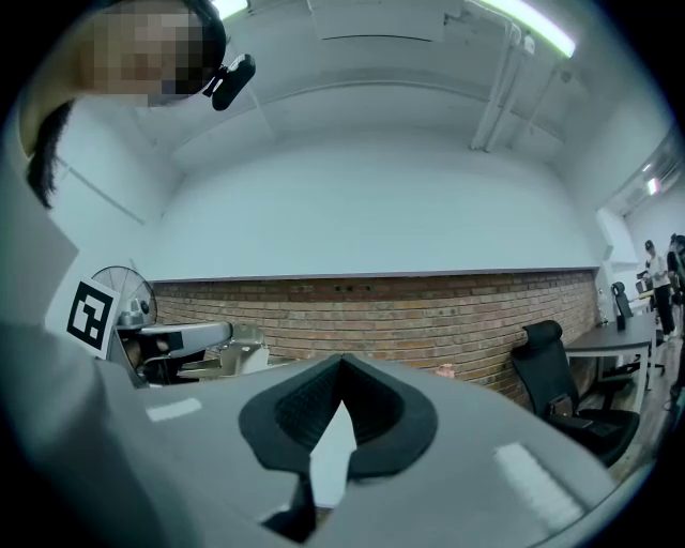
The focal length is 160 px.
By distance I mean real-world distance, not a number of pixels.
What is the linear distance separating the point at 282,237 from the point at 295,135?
1.436 meters

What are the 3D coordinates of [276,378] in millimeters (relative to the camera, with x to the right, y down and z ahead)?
(-33, 53, 69)

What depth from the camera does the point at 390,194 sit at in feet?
3.506

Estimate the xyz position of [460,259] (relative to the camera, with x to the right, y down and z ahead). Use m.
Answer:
(0.728, -0.082, 0.861)

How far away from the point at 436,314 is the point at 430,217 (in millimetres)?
630

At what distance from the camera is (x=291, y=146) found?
56.20 inches

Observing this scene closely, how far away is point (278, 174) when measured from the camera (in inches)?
50.19

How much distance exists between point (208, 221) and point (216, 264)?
54.8cm

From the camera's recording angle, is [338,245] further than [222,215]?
No

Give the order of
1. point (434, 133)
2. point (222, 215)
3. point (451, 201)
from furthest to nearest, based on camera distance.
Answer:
point (434, 133)
point (222, 215)
point (451, 201)

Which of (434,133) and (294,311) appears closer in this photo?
(294,311)

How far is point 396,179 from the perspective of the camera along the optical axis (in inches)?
43.79

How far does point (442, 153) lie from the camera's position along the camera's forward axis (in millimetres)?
1191

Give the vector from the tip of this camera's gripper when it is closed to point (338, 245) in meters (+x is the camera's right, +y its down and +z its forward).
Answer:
(-0.013, -0.220, 0.869)

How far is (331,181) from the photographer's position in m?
1.167

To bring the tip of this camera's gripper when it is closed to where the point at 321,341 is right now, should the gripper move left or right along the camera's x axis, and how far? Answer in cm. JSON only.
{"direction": "left", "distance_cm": 11.8}

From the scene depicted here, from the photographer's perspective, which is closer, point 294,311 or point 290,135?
point 294,311

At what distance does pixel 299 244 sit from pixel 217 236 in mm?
781

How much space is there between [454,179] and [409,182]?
42.5 cm

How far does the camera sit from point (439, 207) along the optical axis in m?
0.996

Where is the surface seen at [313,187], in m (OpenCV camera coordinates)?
(-0.226, -0.663, 1.163)

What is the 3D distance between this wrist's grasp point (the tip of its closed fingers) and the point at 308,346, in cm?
94.3

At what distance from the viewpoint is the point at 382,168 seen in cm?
116.5

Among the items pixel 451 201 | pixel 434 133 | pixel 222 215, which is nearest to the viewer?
pixel 451 201

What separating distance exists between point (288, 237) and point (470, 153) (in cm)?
196.2

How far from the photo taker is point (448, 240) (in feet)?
2.983

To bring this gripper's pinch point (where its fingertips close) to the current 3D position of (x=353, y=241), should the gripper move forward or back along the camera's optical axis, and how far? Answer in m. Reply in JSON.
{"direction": "forward", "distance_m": 0.867}
